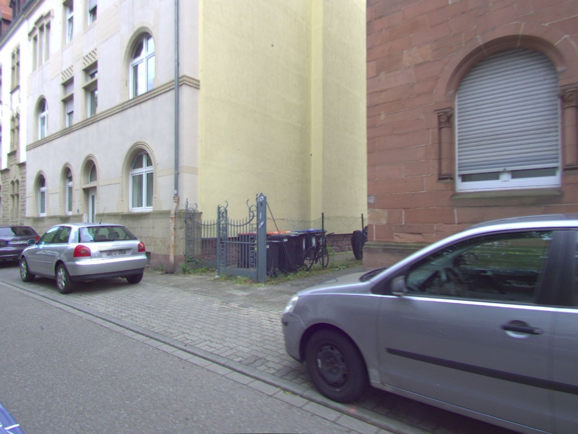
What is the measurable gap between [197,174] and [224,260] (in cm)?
254

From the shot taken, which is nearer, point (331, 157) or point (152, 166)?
point (152, 166)

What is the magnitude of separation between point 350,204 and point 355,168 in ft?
5.46

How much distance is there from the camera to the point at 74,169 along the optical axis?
14.4 m

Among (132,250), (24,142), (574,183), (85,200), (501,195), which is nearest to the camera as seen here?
(574,183)

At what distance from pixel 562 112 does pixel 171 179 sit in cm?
876

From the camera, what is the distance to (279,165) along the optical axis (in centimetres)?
1294

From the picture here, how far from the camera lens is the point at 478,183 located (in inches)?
224

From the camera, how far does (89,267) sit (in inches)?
272

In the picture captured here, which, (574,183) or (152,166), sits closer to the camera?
(574,183)

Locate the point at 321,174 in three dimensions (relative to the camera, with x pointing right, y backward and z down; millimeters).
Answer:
(1265, -14295, -1641)

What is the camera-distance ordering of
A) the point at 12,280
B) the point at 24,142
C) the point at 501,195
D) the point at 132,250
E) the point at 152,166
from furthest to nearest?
the point at 24,142, the point at 152,166, the point at 12,280, the point at 132,250, the point at 501,195

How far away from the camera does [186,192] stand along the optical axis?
32.4 feet

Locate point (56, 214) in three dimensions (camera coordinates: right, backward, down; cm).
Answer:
(-1046, -1560, -11)

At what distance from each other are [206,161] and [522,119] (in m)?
7.54

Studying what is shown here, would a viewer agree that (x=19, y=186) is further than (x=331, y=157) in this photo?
Yes

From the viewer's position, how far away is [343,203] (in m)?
15.5

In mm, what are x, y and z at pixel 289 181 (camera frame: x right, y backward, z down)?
(-10, -13368, -1291)

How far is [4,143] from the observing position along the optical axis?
21182 mm

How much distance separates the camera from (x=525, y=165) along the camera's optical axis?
5458 millimetres

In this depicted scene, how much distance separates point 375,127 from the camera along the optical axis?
6474mm

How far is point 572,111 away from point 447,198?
5.92 feet

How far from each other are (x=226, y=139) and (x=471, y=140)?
7.12m
